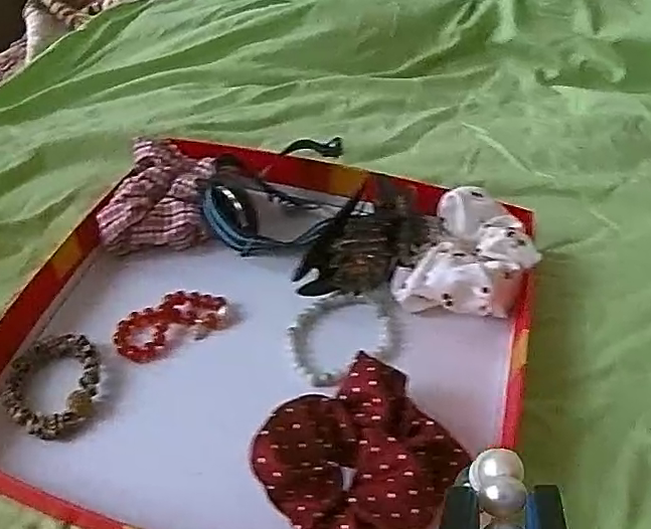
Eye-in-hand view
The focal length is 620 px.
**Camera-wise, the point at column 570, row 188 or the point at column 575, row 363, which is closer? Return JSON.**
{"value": "point at column 575, row 363"}

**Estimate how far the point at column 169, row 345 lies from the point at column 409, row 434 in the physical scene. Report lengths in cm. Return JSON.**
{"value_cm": 14.0}

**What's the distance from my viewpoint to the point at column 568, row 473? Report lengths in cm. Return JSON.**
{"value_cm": 26.0}

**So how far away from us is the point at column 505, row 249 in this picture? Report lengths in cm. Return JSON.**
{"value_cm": 32.9}

